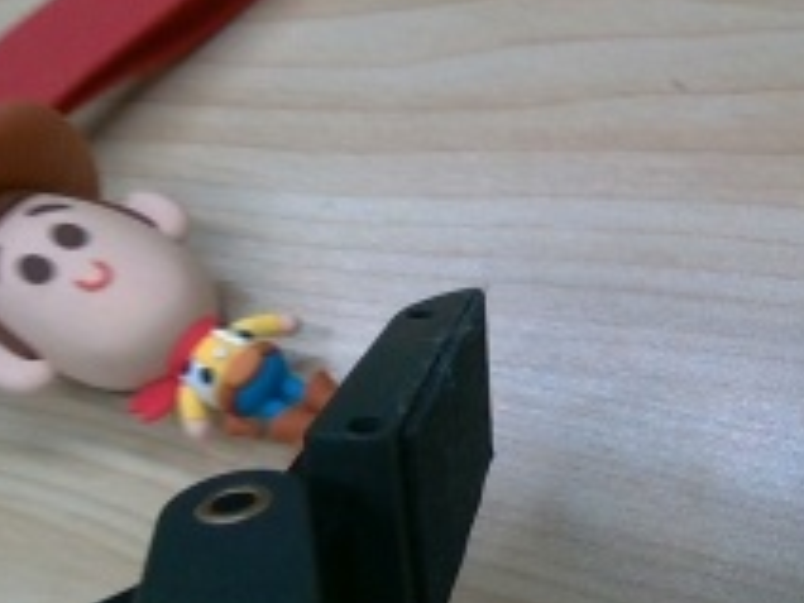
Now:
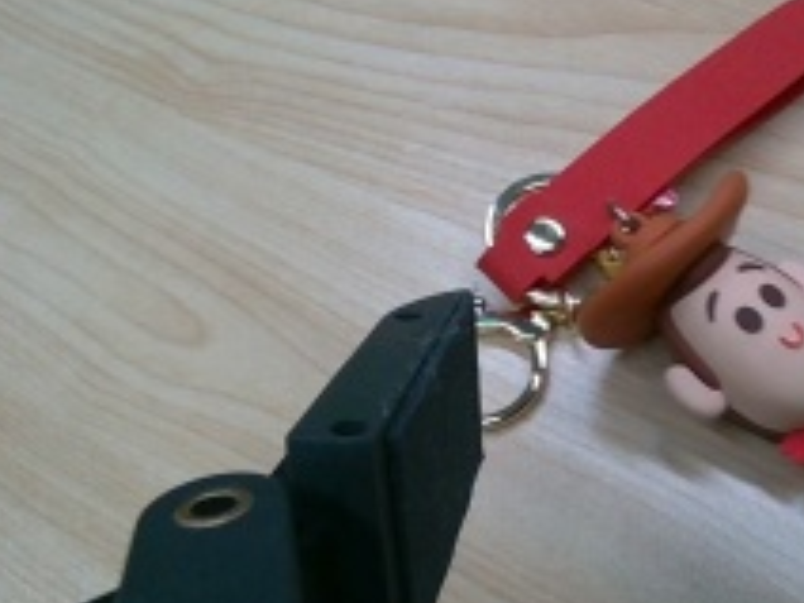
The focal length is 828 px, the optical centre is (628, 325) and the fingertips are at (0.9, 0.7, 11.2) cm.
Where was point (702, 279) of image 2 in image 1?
out of view
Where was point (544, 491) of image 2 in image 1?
out of view
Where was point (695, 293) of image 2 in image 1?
out of view
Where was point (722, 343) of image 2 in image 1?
[14, 303]
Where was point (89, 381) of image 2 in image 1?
out of view
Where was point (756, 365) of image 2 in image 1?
[58, 320]
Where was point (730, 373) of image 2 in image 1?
[39, 336]
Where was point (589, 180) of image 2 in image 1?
out of view
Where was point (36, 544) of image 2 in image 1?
out of view
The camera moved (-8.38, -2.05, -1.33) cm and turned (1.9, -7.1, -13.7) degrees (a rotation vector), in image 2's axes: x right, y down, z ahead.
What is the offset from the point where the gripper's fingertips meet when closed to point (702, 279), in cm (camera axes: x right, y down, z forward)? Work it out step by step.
In image 1: out of view, so can't triangulate
Estimated depth ≈ 13.9 cm
Right of the camera = (x - centre x) × depth / focal length = (702 - 628) × 13.9 / 828 = 1.2 cm
Down from the camera = (y - centre y) × depth / focal length = (279 - 325) × 13.9 / 828 = -0.8 cm
From the fingertips = (right, down, depth) - fingertips = (1.2, -0.8, 13.9) - (0.9, 0.7, 11.2) = (0.3, -1.5, 2.7) cm
Is that point where the fingertips would close? no
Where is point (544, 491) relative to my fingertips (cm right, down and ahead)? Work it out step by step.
In image 1: out of view, so can't triangulate
Estimated depth ≈ 14.8 cm
Right of the camera = (x - centre x) × depth / focal length = (544 - 628) × 14.8 / 828 = -1.5 cm
Down from the camera = (y - centre y) × depth / focal length = (491 - 325) × 14.8 / 828 = 3.0 cm
From the fingertips = (right, down, depth) - fingertips = (-1.5, 3.0, 14.8) - (0.9, 0.7, 11.2) = (-2.4, 2.3, 3.6) cm
Is that point where the fingertips would close? no
